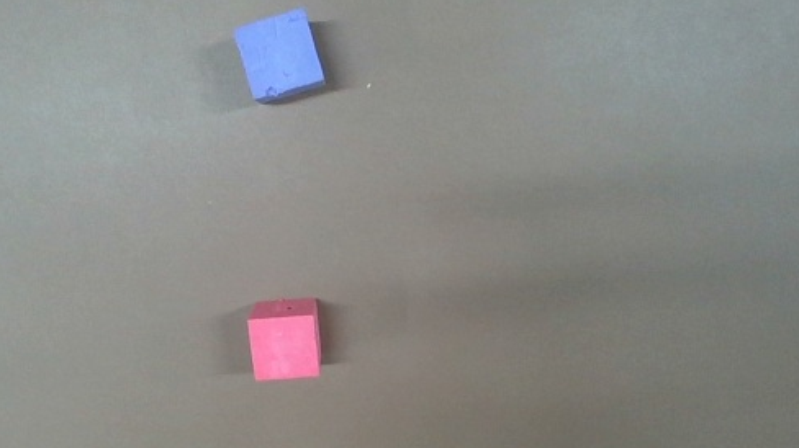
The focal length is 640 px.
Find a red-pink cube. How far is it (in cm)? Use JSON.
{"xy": [280, 326], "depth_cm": 57.2}
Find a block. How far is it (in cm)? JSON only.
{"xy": [277, 48], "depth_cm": 52.1}
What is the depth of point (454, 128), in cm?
59.2
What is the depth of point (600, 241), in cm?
61.6
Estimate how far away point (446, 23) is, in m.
0.572
